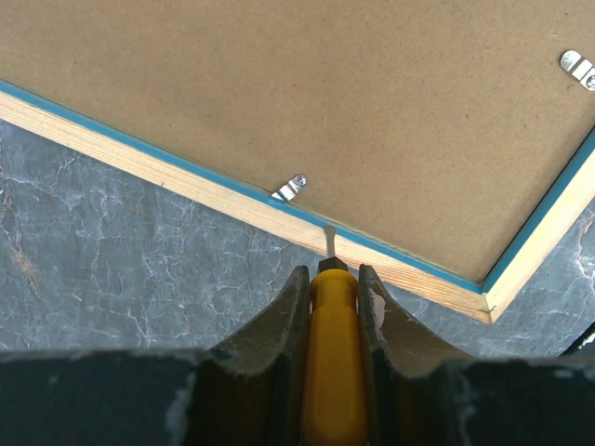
**Is point (178, 244) nearer the camera than point (58, 127) is?**
nope

**Tell me the distance between the camera and point (424, 263).**
215 millimetres or so.

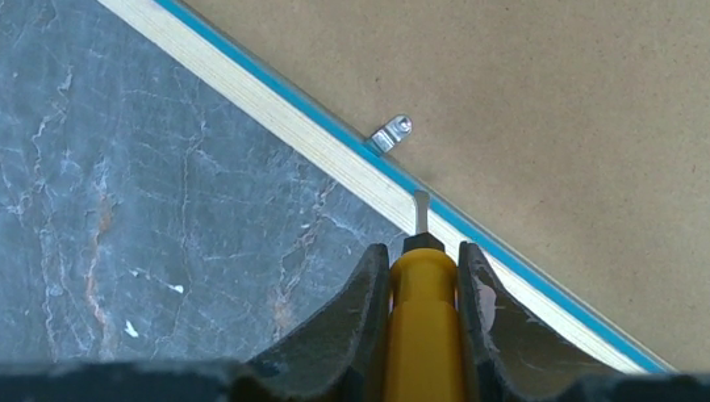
**Is point (247, 158) nearer the camera than point (589, 287) is?**
nope

**Tell me the distance between the camera and point (573, 304).**
209 millimetres or so.

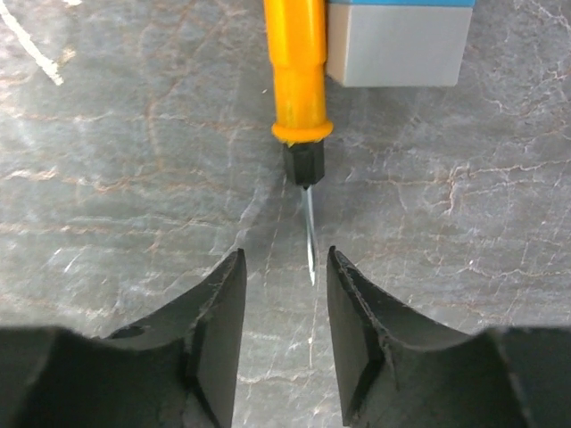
**Is point (312, 24) nearer the camera than point (137, 257) is?**
yep

**Tell me the distance between the camera and point (443, 280).**
183 millimetres or so.

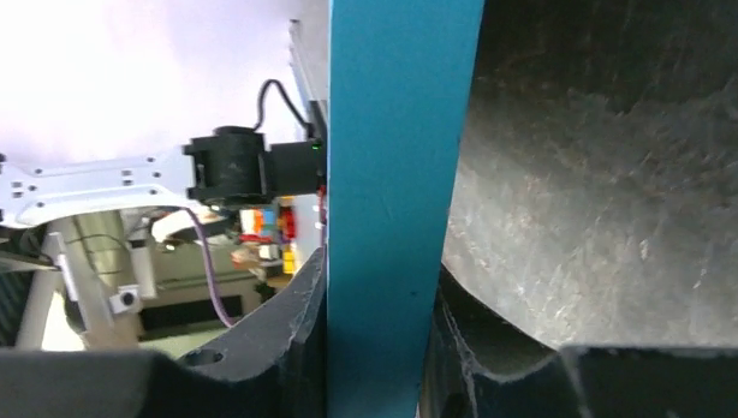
**Is point (650, 121) nearer the camera than point (292, 79) is?**
yep

**Tell me the distance between the camera and point (432, 189).**
85 millimetres or so.

